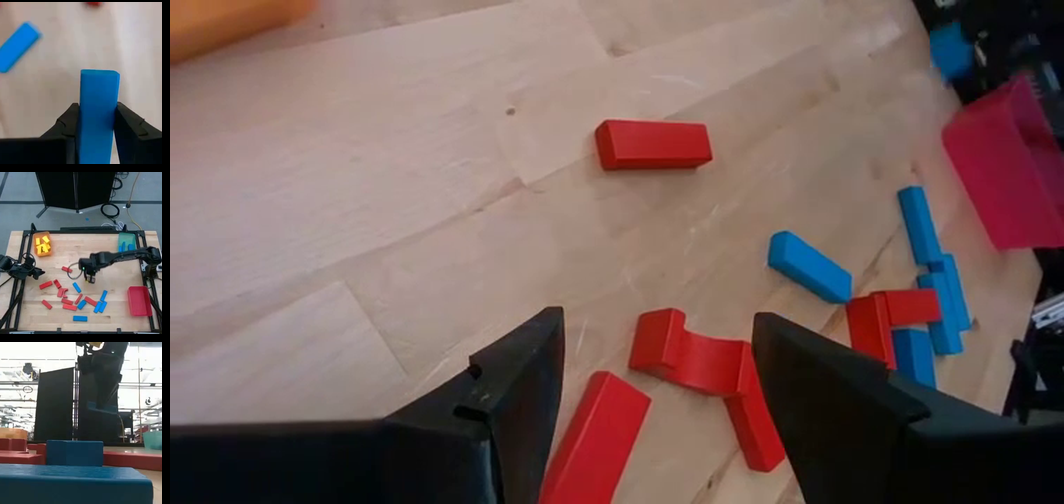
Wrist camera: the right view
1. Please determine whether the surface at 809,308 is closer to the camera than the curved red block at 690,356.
No
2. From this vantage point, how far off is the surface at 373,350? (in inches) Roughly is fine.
It's 7 in away.
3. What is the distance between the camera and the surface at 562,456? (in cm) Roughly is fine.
Roughly 21 cm.
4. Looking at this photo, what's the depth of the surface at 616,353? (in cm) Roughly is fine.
I'd estimate 24 cm.
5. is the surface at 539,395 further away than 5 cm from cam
Yes
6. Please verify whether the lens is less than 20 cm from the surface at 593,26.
No
